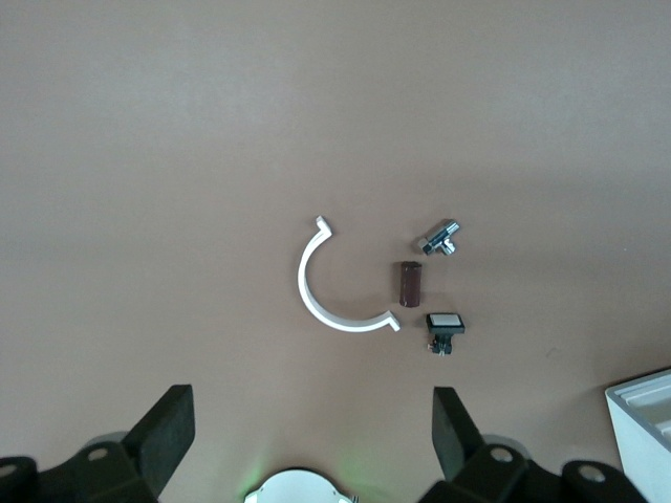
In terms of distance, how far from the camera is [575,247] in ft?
1.89

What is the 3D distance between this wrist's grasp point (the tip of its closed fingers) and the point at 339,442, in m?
0.57

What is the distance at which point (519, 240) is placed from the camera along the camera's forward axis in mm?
573

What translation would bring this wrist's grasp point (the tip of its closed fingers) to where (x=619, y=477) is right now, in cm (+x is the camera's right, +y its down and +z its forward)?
(7.7, -1.0, -6.9)

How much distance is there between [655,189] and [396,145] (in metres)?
0.36

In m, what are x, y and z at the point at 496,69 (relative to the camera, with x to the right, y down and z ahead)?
(0.198, -0.235, 0.507)

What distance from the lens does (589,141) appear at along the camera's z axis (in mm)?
531

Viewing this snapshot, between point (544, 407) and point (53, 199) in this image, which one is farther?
point (544, 407)

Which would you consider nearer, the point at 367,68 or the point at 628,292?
the point at 367,68

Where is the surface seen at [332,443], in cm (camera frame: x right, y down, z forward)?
(-1.0, 31.6, 68.1)

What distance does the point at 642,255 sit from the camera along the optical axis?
0.58 metres

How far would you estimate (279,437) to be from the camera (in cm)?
67.9

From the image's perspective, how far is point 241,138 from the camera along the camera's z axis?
53.8 centimetres

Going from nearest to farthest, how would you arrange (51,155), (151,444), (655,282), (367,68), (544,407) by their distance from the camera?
(151,444), (367,68), (51,155), (655,282), (544,407)

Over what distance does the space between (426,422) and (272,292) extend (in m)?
0.33

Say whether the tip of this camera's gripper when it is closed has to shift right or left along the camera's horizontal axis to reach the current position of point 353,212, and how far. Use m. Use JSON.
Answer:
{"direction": "right", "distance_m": 0.031}

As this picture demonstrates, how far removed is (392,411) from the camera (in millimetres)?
660

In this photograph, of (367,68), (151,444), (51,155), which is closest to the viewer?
(151,444)

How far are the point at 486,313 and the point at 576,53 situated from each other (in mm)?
362

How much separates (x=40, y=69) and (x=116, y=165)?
5.64 inches

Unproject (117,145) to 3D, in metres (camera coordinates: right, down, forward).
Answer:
(-0.297, -0.149, 0.543)

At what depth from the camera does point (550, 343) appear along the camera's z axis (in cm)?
62.0

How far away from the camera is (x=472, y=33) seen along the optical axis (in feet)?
1.63

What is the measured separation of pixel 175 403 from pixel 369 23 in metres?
0.50

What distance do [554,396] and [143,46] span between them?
781 millimetres

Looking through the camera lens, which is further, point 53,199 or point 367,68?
point 53,199

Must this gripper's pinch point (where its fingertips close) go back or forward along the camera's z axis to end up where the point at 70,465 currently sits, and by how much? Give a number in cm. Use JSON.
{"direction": "back", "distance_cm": 6.4}
